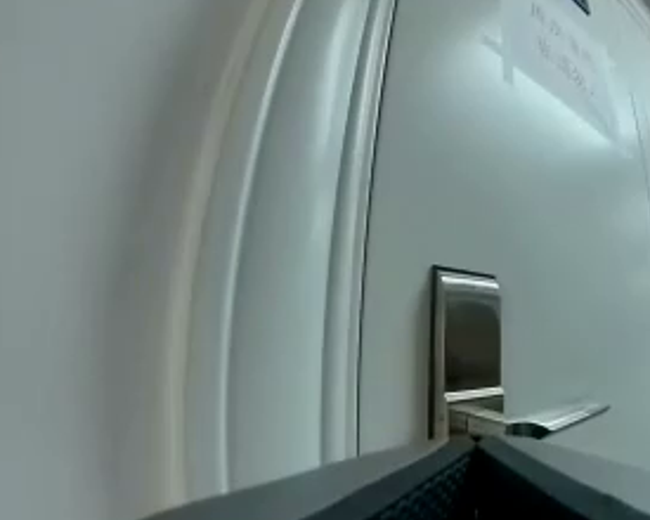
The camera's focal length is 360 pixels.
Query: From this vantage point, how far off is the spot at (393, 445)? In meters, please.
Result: ~0.237 meters
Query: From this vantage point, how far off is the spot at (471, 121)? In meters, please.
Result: ~0.315 meters
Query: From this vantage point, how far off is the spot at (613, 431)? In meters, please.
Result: ~0.321 meters
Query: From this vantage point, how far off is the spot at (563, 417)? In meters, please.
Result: ~0.208 meters
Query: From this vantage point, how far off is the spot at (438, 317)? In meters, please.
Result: ~0.261 meters
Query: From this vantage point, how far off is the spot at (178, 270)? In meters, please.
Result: ~0.202 meters
